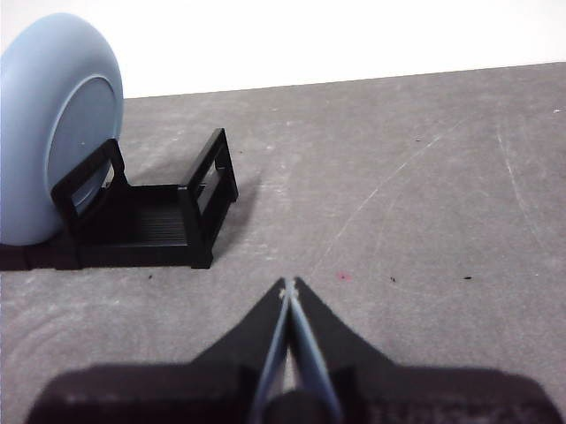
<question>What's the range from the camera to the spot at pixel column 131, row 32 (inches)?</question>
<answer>29.0 inches</answer>
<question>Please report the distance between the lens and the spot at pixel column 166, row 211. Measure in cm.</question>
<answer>40.8 centimetres</answer>
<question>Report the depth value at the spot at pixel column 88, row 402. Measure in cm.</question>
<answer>5.2 centimetres</answer>
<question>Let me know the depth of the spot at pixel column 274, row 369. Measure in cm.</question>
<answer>9.6 centimetres</answer>
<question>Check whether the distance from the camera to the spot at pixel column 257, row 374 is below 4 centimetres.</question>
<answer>no</answer>
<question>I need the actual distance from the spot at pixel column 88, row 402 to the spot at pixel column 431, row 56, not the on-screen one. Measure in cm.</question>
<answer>77.8 centimetres</answer>
